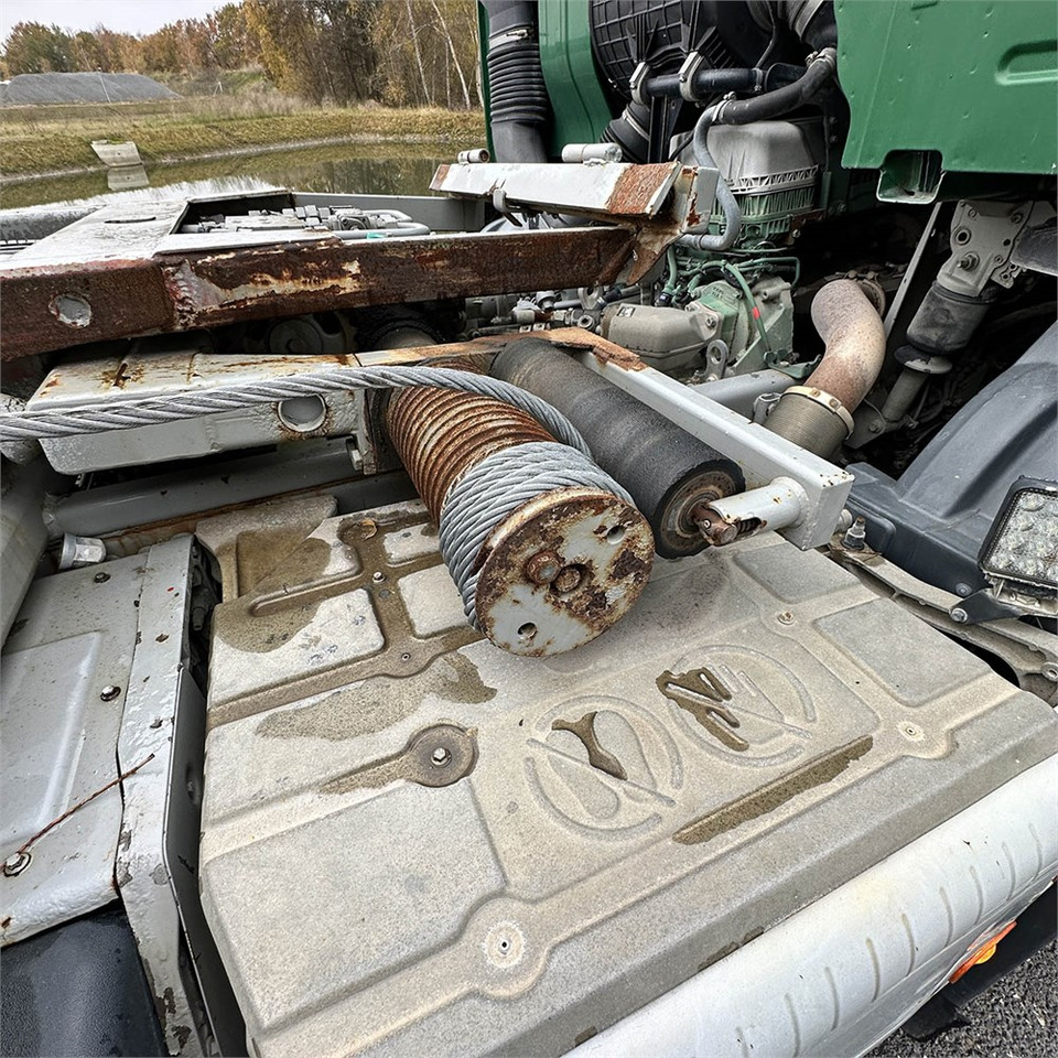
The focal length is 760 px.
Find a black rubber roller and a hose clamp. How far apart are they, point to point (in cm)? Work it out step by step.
Black rubber roller: at (629, 442), depth ≈ 95.6 cm
Hose clamp: at (824, 402), depth ≈ 132.6 cm
Offset across the image ≈ 40.5 cm
Depth offset = 132.6 - 95.6 = 37.0 cm
Straight-line distance = √(offset across the image² + depth offset²) = √(40.5² + 37.0²) = 54.9 cm
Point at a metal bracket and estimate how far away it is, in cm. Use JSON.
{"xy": [597, 197], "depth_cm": 139.7}
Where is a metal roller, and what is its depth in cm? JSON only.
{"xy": [520, 521], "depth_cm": 76.0}
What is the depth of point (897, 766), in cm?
80.5
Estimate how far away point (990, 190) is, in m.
1.291
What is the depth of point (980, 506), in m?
1.107
